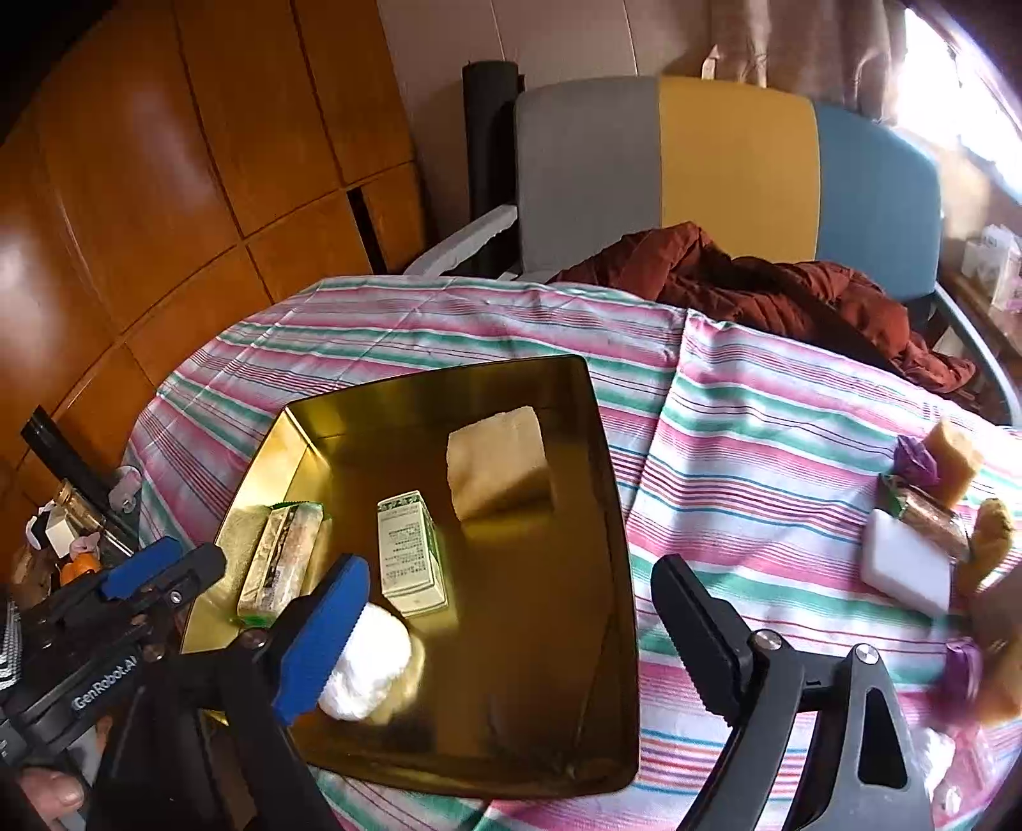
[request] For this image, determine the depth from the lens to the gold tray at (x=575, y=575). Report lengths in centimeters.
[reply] Roughly 23.0 centimeters
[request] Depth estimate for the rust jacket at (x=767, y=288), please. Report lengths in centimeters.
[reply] Roughly 43.2 centimeters
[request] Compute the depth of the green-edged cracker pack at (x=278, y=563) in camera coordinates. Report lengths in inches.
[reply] Roughly 9.6 inches
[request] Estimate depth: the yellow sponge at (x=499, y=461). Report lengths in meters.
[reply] Roughly 0.255 meters
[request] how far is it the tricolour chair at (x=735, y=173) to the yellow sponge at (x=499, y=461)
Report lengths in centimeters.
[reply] Roughly 86.6 centimeters
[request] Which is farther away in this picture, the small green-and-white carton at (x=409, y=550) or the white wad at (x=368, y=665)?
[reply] The small green-and-white carton
